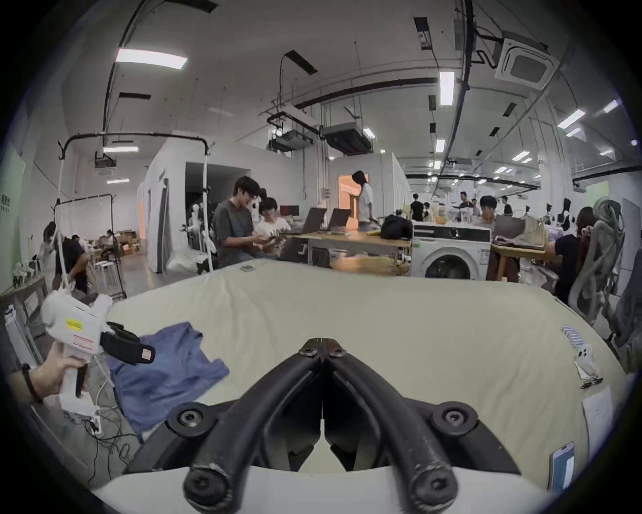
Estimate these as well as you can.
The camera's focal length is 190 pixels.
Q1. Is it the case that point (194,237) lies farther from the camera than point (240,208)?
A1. yes

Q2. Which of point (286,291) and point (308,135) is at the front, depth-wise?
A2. point (286,291)

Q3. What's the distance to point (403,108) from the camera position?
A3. 5.12 m

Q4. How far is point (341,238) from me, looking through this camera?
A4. 1.34 m

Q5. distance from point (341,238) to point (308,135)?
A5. 6.06 m

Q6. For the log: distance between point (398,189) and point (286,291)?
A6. 6.65 m

